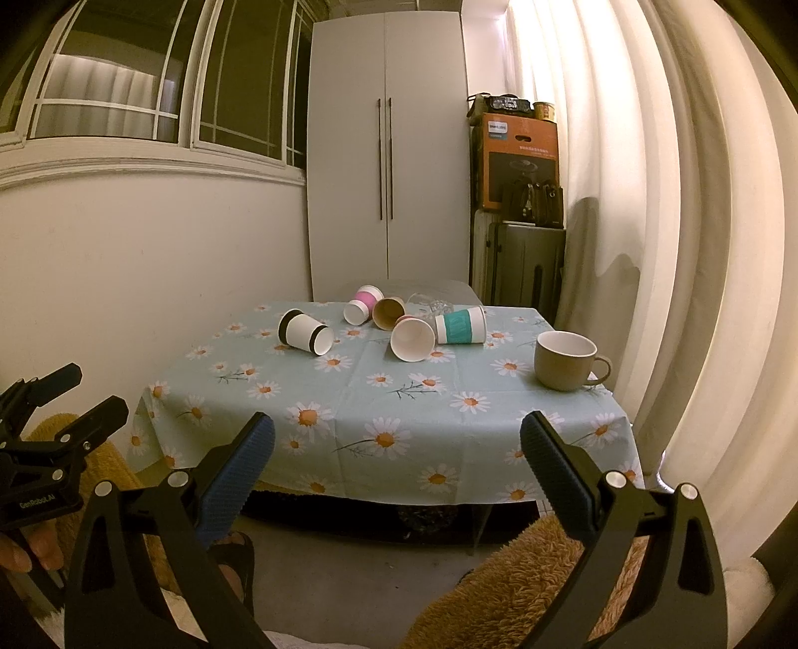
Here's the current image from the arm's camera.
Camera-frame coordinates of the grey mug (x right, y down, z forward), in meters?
(0.241, 0.041, 0.378)
